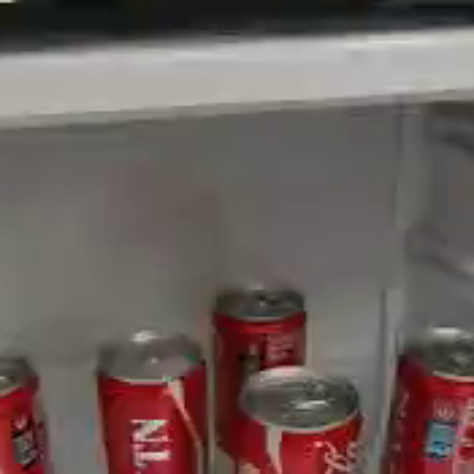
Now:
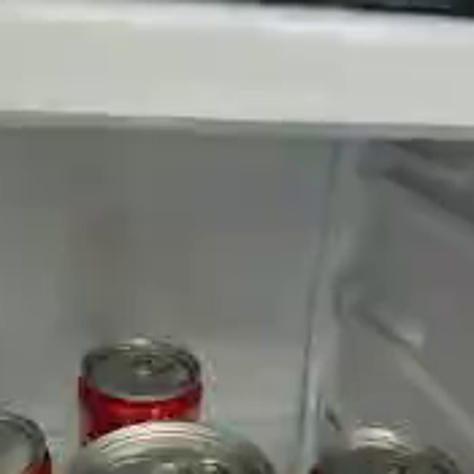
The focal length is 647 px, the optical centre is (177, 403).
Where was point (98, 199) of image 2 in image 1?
[208, 181]
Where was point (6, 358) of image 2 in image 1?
[138, 317]
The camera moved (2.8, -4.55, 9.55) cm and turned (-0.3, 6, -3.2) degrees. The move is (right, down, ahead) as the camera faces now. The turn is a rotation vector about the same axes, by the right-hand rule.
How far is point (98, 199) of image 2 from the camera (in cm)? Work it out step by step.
Same point in image 1: (208, 181)
Lens distortion: small
Without the rotation = (208, 181) rotated by (0.3, -6, 3.2) degrees = (153, 178)
Disparity in x = 153 - 98 = 55 px
Pixels from centre = 153 - 177 = -24 px
Depth = (focal length * move right - pixels from centre * move ahead) / disparity = (647 * 2.8 - (-24) * 9.55) / 55 = (1811.6 - (-229.2)) / 55 = 2040.8 / 55 = 37.1 cm
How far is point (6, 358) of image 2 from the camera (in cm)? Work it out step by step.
Same point in image 1: (138, 317)
Lens distortion: small
Without the rotation = (138, 317) rotated by (0.3, -6, 3.2) degrees = (74, 309)
Disparity in x = 74 - 6 = 68 px
Pixels from centre = 74 - 177 = -103 px
Depth = (focal length * move right - pixels from centre * move ahead) / disparity = (647 * 2.8 - (-103) * 9.55) / 68 = (1811.6 - (-983.65)) / 68 = 2795.25 / 68 = 41.1 cm
